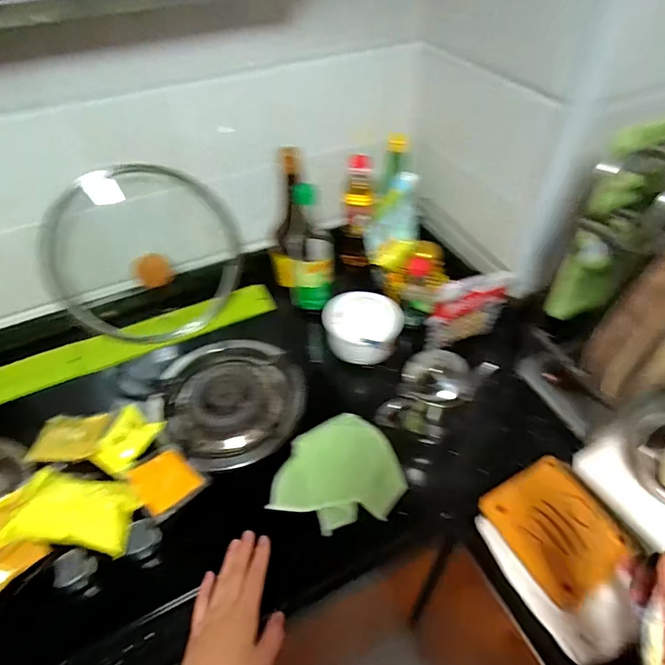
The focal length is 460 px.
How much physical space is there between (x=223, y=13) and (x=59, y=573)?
77.5 centimetres

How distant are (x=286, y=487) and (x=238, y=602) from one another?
174mm

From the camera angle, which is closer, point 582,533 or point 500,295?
point 582,533

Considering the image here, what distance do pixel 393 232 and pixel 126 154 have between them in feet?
1.548

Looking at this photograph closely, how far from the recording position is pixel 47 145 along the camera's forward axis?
105.5 centimetres

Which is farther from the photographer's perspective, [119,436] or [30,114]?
[30,114]

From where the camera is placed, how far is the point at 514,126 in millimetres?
653

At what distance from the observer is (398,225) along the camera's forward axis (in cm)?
86.6

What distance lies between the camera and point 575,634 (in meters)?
0.498

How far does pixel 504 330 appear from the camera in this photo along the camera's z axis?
2.617 feet

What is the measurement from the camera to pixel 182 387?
0.723 m

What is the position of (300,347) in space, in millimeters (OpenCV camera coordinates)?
(-64, 29, 921)

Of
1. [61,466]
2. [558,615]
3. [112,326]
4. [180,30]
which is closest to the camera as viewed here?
[558,615]

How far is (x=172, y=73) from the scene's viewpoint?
0.721 m

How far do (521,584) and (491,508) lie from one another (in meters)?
0.088

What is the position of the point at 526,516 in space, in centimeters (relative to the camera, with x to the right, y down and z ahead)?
(24.1, 22.8, 57.6)

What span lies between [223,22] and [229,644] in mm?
791

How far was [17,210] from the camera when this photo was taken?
3.419 feet

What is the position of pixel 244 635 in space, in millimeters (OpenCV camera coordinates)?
(-80, 276, 423)

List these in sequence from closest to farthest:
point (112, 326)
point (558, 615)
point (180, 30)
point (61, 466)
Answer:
1. point (558, 615)
2. point (61, 466)
3. point (180, 30)
4. point (112, 326)

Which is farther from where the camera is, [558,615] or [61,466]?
[61,466]

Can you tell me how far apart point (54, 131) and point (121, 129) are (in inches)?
18.11

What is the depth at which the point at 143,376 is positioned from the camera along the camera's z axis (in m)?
1.002
